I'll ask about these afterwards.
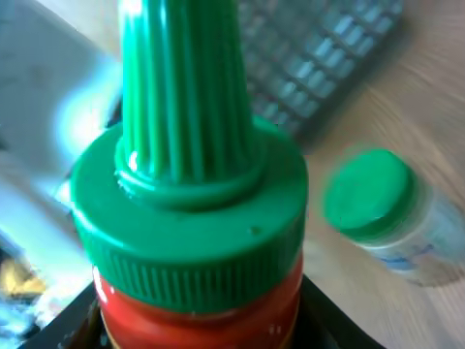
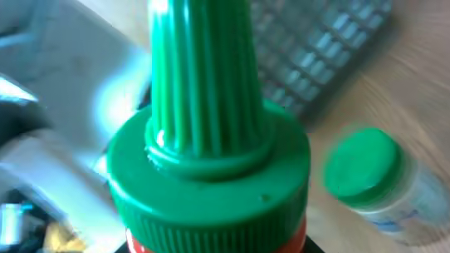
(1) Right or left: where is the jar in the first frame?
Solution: right
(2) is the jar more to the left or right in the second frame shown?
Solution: right
